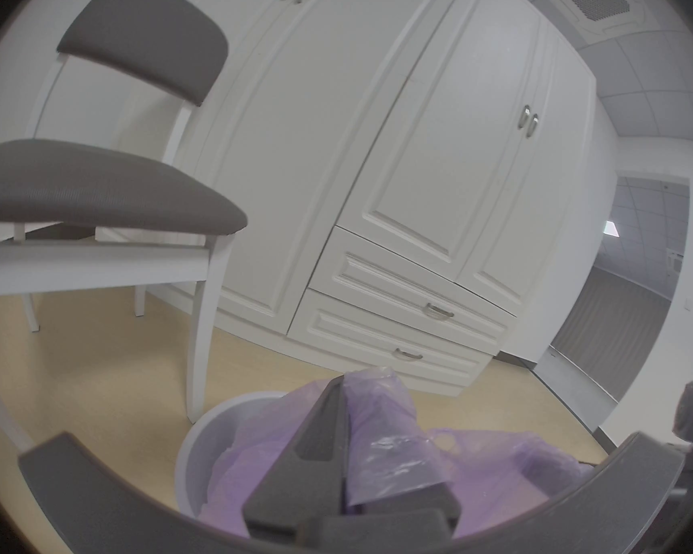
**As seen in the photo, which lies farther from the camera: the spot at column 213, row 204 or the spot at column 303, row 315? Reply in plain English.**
Checking the spot at column 213, row 204 against the spot at column 303, row 315, the farther from the camera turns out to be the spot at column 303, row 315.

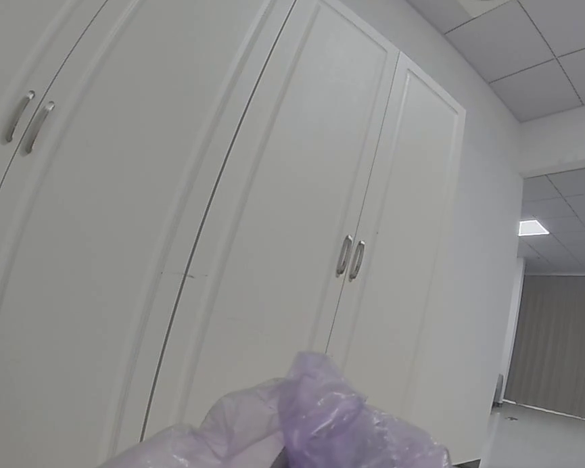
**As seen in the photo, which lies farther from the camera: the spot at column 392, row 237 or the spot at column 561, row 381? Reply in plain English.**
Checking the spot at column 392, row 237 against the spot at column 561, row 381, the farther from the camera turns out to be the spot at column 561, row 381.

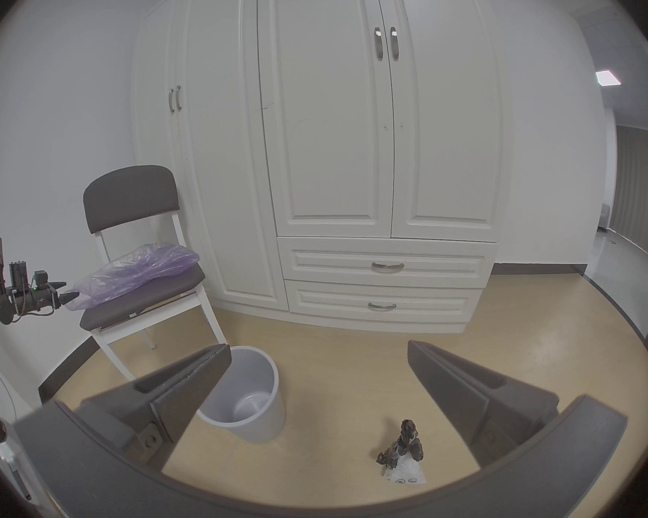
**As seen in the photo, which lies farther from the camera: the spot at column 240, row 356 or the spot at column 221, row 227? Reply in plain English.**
Checking the spot at column 240, row 356 against the spot at column 221, row 227, the farther from the camera turns out to be the spot at column 221, row 227.

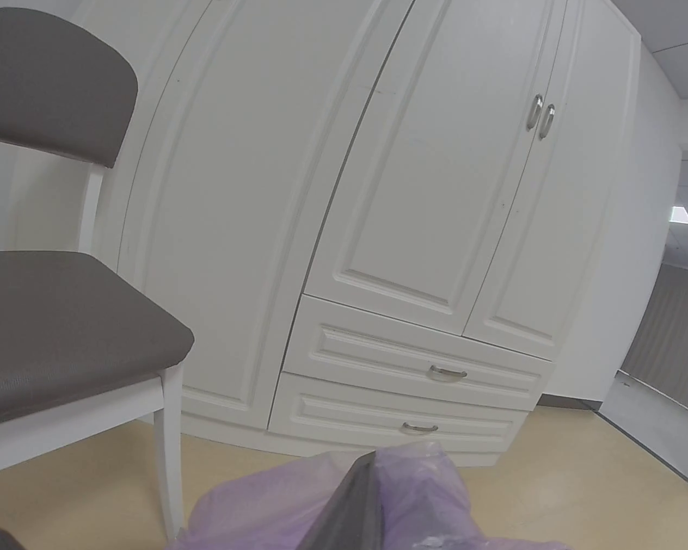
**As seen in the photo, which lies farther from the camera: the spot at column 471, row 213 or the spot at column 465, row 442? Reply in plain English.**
Checking the spot at column 471, row 213 against the spot at column 465, row 442, the farther from the camera turns out to be the spot at column 465, row 442.

